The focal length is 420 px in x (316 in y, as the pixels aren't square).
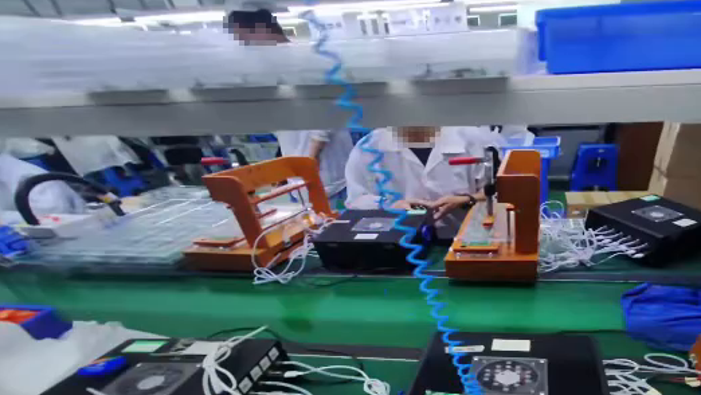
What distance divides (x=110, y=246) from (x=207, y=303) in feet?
1.017

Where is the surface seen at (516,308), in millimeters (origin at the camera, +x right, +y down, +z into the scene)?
(389, 329, 927)

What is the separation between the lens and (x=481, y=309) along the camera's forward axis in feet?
3.256

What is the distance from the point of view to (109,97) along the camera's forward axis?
2.071 feet

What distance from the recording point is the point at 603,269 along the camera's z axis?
86.5 cm

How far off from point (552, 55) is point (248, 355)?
0.592 m

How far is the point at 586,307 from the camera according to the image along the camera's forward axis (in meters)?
0.836

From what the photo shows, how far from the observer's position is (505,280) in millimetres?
876

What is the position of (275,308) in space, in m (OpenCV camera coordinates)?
(-0.222, 0.412, 1.258)

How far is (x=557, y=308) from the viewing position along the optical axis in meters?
0.871

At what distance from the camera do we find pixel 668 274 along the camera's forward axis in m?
0.791

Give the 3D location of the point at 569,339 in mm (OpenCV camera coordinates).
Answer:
(278, 228, 464)

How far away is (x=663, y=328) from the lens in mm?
575

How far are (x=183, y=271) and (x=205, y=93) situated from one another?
826 millimetres

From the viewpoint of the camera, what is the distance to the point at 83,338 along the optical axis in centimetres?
75.8

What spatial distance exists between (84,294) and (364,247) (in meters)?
0.939
